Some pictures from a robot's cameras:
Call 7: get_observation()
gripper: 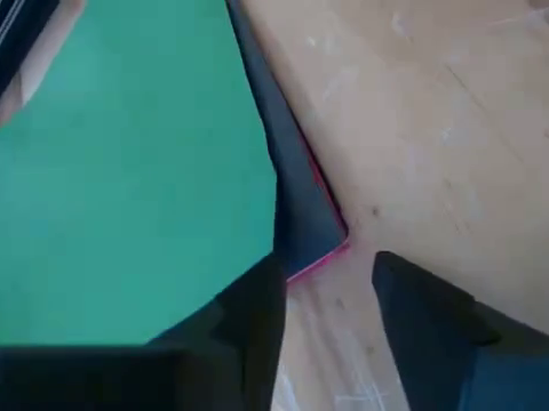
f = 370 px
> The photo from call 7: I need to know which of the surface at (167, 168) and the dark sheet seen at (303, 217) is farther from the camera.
surface at (167, 168)
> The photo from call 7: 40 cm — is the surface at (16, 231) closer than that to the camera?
Yep
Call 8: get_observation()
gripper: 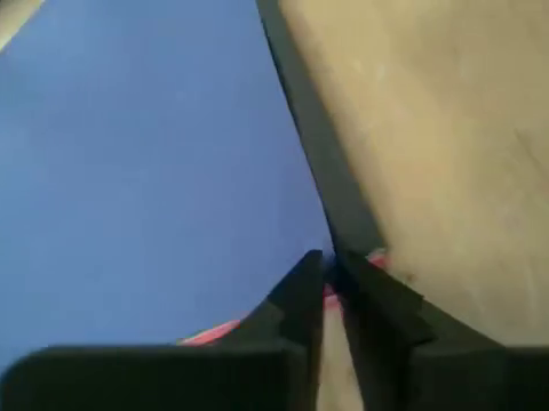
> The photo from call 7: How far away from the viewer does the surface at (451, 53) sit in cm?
10.7
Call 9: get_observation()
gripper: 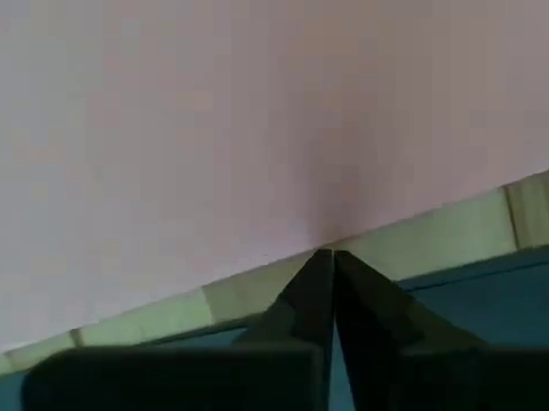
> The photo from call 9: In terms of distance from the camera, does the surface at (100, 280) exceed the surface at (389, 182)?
Yep
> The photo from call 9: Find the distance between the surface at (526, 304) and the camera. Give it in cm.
9.9
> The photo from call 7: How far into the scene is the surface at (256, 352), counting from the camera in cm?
6.4
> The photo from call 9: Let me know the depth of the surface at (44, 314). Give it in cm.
13.8
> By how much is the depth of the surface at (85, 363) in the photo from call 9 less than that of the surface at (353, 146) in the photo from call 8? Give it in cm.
8.2
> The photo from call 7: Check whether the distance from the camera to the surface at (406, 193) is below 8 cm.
Nope
